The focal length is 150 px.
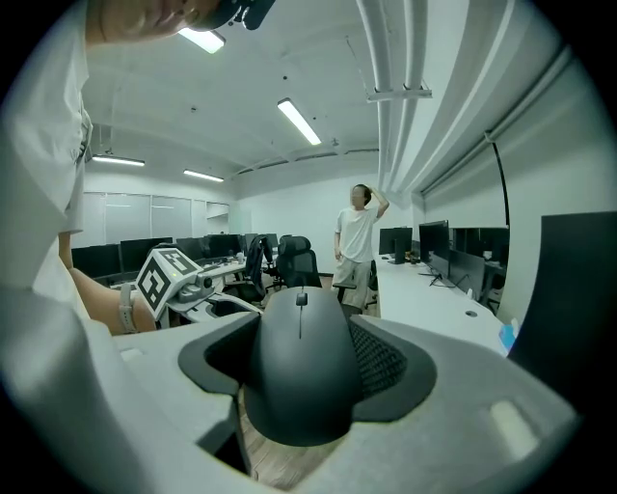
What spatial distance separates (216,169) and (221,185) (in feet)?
2.032

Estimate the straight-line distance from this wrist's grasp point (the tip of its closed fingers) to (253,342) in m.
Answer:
0.043

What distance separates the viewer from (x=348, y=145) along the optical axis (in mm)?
3102

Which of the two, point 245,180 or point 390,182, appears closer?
point 390,182

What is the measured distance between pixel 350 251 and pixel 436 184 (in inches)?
58.21

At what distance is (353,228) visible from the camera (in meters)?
1.499

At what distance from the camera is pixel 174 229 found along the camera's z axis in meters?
3.013

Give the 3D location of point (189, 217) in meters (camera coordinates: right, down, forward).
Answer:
(-3.263, -0.700, 3.416)

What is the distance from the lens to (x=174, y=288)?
14.4 cm

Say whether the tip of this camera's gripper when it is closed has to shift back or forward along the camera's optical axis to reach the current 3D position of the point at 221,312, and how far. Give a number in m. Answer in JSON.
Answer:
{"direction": "forward", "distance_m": 0.104}

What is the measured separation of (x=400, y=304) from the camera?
2.307 ft

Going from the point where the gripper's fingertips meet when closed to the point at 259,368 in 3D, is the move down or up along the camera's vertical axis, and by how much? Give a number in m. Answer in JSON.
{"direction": "down", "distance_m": 0.028}

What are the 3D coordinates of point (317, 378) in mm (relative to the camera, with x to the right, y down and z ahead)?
(7, 77, 65)

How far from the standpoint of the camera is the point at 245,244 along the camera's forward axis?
2.404 meters

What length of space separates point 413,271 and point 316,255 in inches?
103.83

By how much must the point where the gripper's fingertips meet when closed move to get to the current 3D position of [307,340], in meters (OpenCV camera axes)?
(0.008, 0.011, -0.021)

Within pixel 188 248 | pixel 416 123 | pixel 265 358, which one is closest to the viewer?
pixel 265 358

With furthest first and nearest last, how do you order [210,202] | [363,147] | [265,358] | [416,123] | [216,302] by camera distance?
[210,202]
[363,147]
[416,123]
[216,302]
[265,358]

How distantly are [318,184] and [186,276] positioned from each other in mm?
3857

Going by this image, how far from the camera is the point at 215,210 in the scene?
4.333 m

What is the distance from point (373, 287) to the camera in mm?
1891

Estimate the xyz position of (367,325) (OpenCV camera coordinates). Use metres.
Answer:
(0.040, 0.054, 0.083)

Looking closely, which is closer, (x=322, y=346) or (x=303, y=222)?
(x=322, y=346)

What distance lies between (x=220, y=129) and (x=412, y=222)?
4.061 m

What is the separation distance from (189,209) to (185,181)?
0.812m

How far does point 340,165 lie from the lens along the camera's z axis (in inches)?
134.77

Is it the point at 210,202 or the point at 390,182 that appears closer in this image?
the point at 390,182
